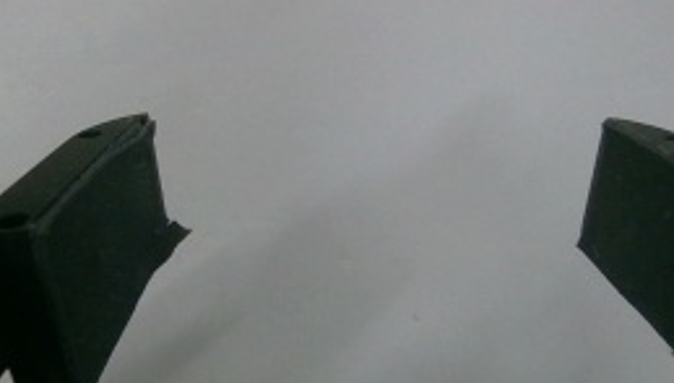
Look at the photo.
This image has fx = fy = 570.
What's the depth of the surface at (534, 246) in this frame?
About 14.0 centimetres
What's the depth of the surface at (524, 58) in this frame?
About 15.9 centimetres
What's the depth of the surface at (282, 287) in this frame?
About 13.1 centimetres
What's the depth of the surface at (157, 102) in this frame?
About 14.5 centimetres
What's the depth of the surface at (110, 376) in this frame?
About 12.1 centimetres
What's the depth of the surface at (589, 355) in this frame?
About 13.2 centimetres
